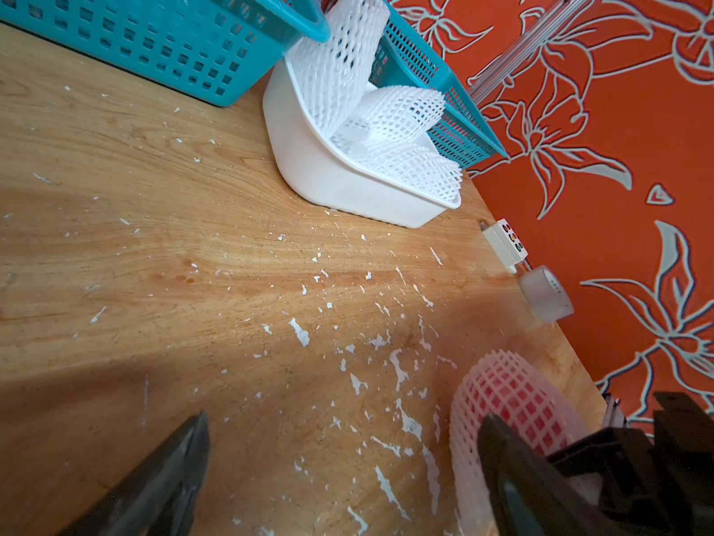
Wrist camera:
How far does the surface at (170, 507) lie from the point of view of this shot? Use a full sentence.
The camera sees the surface at (170, 507) at a depth of 80 mm.

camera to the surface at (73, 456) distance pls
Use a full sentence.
The distance from the camera to the surface at (73, 456) comes out to 111 mm.

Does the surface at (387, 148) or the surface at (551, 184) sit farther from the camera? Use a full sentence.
Of the surface at (387, 148) and the surface at (551, 184), the camera is farther from the surface at (551, 184).

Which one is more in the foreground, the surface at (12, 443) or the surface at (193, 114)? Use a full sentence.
Between the surface at (12, 443) and the surface at (193, 114), the lens is nearest to the surface at (12, 443).

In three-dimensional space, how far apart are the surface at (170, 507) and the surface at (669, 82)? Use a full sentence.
The Euclidean distance from the surface at (170, 507) to the surface at (669, 82) measures 915 mm.

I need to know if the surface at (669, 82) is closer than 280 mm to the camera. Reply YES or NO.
NO.

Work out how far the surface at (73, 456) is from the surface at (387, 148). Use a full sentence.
The Euclidean distance from the surface at (73, 456) to the surface at (387, 148) measures 297 mm.

